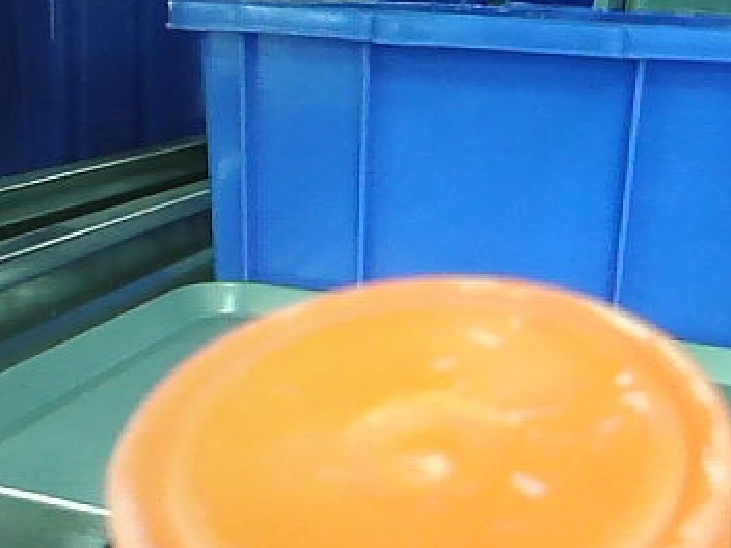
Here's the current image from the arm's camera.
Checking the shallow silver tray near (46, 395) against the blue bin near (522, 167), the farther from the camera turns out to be the blue bin.
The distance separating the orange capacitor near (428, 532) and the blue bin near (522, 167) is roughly 455mm.
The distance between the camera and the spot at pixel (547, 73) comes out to 495mm.
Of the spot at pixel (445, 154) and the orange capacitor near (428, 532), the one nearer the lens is the orange capacitor near (428, 532).
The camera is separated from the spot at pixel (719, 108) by 472mm.
